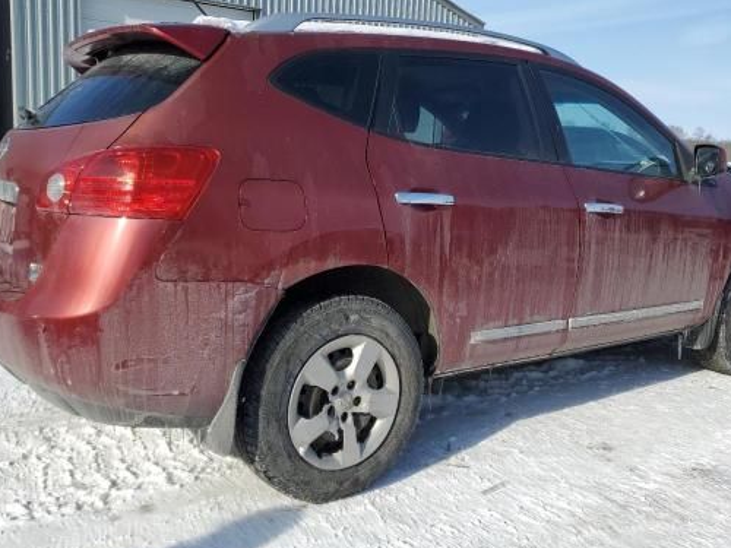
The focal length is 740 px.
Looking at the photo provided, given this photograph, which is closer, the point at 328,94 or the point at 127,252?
the point at 127,252

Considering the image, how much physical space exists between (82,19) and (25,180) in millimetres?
10494

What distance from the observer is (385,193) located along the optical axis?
9.19 feet

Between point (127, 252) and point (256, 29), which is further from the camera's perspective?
point (256, 29)

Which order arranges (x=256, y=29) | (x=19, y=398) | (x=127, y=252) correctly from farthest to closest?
(x=19, y=398), (x=256, y=29), (x=127, y=252)

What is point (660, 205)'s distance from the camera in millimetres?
3850

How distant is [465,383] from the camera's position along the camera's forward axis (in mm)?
4202

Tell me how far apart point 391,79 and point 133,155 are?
3.66 feet

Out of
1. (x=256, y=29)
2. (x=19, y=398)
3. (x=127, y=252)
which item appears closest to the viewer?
(x=127, y=252)

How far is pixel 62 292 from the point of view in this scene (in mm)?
2374

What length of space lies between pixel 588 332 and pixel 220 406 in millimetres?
1926

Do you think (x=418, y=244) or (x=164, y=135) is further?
(x=418, y=244)

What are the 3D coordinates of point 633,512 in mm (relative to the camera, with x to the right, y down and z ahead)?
(1017, 902, 2809)

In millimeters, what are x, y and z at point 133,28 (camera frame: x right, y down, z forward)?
(-852, -904, 2736)

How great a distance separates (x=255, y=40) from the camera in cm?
269

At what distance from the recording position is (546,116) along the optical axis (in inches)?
138

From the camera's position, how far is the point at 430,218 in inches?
115

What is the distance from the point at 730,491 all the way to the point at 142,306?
2.39 meters

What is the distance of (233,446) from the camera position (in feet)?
8.76

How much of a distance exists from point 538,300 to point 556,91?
3.48ft

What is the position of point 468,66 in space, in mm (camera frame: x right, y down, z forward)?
(463, -932, 3298)

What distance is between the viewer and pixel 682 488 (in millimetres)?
3005

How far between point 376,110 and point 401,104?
14 centimetres
